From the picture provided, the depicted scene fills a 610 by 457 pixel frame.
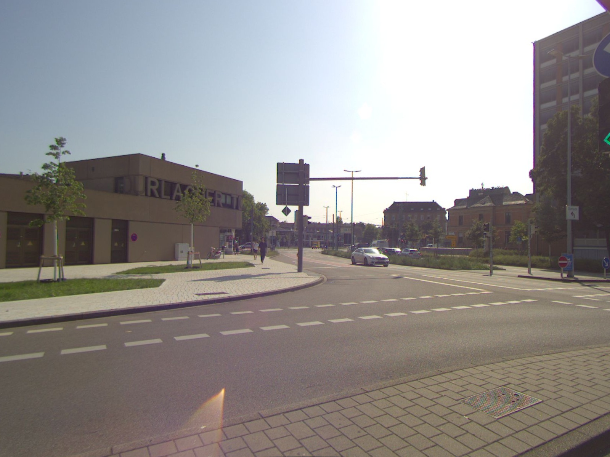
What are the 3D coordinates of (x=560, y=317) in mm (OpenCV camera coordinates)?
(5098, 1707, 7436)

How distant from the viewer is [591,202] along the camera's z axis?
34.3 m

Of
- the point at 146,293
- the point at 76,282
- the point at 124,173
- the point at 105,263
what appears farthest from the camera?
the point at 124,173

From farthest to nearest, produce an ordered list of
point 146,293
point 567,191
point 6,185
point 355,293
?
point 567,191, point 6,185, point 355,293, point 146,293

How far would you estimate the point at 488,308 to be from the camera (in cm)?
857

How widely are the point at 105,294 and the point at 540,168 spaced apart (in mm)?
44592

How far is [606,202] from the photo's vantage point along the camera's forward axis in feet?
109

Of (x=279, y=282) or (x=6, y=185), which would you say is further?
(x=6, y=185)

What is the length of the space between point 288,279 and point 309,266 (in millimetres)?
10369

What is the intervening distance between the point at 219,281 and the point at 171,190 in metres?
18.0

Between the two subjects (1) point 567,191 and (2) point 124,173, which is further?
(1) point 567,191

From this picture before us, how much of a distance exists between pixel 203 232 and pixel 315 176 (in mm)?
15411

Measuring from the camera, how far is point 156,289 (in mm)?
11500

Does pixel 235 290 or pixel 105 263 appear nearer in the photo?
pixel 235 290

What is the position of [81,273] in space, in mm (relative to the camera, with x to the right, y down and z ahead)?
(-10574, 2036, 17839)

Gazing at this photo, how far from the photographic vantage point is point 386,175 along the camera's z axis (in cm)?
2292

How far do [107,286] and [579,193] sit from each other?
132ft

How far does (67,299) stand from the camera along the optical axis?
9.05 m

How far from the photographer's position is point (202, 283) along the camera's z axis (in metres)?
13.4

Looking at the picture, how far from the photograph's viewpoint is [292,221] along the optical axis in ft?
70.8

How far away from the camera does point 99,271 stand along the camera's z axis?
18803 mm

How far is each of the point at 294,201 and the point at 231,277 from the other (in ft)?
24.6

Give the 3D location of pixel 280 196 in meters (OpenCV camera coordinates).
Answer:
(-1.41, -1.77, 21.59)
